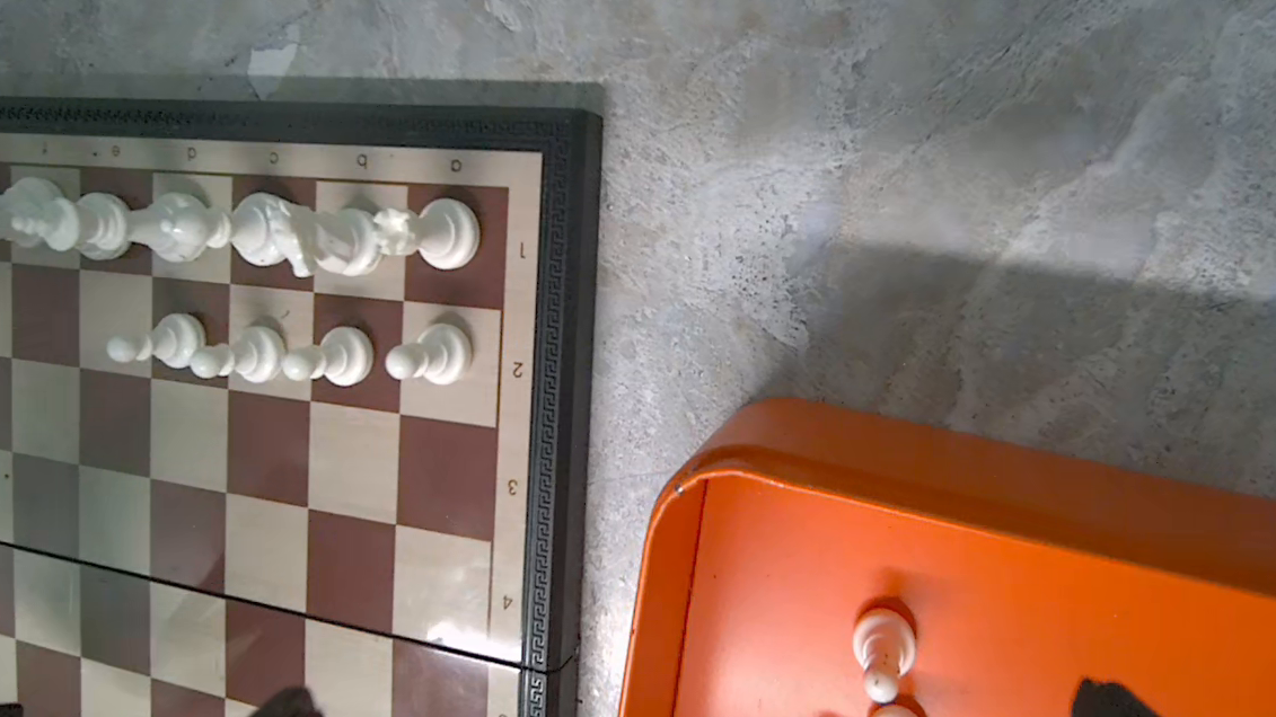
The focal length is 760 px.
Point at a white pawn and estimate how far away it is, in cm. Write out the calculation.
Pixel: (432, 357)
Endpoints: (394, 377), (469, 340)
Apparent span = √((469 − 394)² + (377 − 340)²) = 84 px
Physical span ≈ 2.2 cm
Distance = focal length × physical span ÷ apparent span = 760 × 2.2 ÷ 84 = 19.9 cm
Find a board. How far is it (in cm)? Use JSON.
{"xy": [161, 541], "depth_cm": 24.8}
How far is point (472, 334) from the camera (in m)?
0.21
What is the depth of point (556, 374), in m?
0.21
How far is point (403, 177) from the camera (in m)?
0.22
